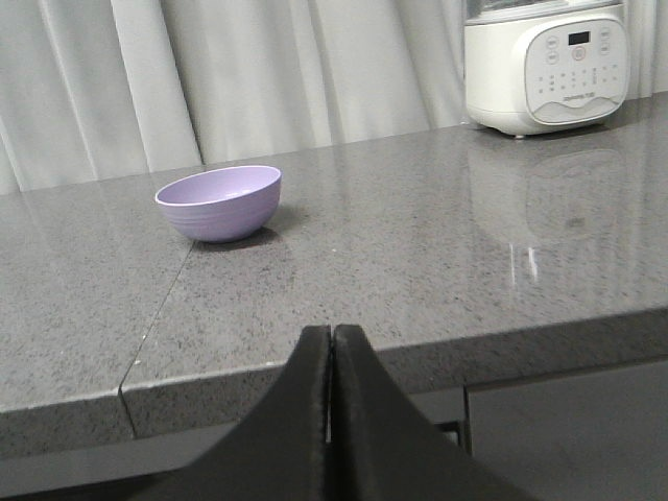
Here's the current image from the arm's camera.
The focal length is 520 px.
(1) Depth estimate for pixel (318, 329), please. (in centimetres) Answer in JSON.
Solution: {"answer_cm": 11.1}
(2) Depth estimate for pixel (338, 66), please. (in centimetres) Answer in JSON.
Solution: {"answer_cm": 90.6}
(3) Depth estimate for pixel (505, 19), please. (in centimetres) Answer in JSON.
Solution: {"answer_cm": 70.7}
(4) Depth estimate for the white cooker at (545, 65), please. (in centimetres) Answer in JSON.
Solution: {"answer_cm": 69.6}
